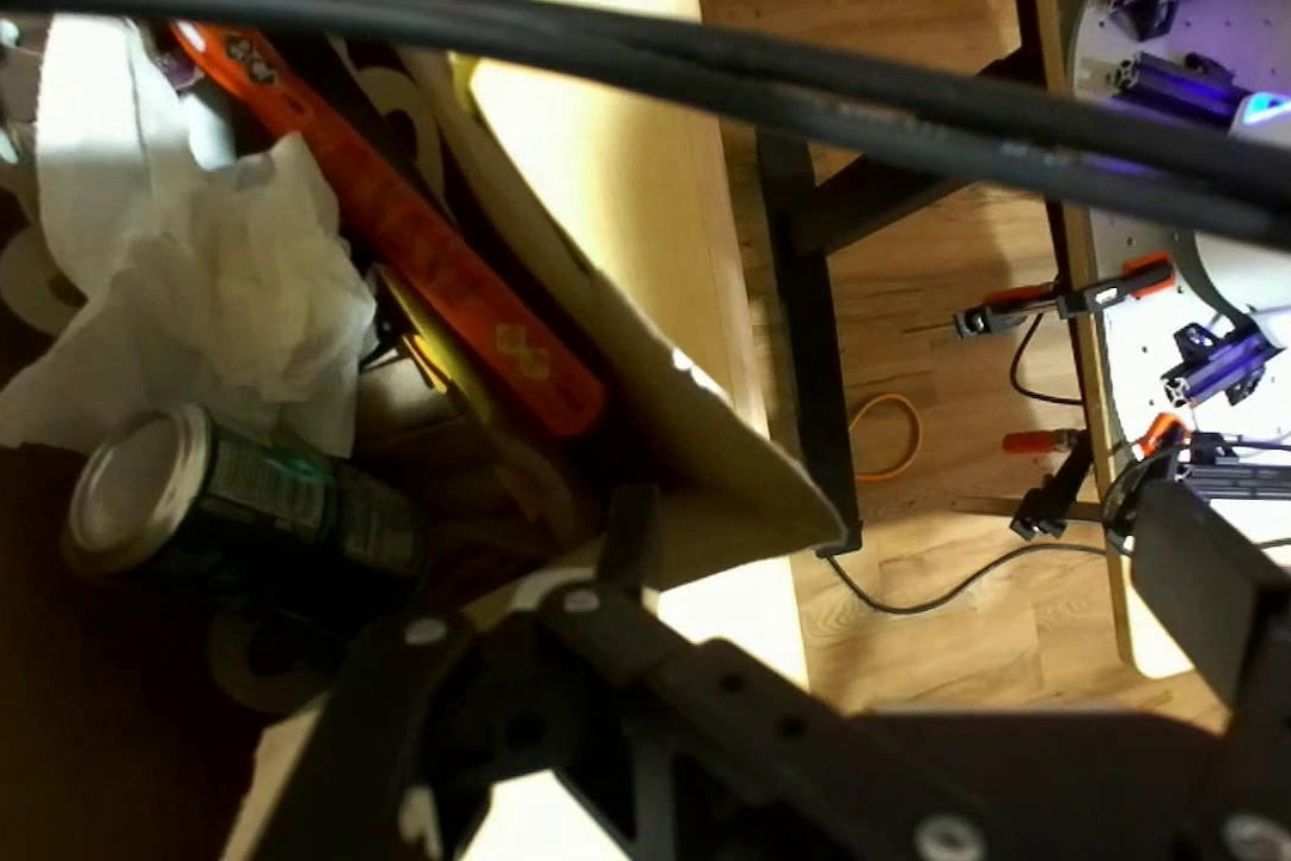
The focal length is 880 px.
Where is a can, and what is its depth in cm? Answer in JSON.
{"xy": [221, 518], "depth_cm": 26.4}
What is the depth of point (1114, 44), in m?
0.64
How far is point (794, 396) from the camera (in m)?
1.42
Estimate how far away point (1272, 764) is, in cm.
7.8
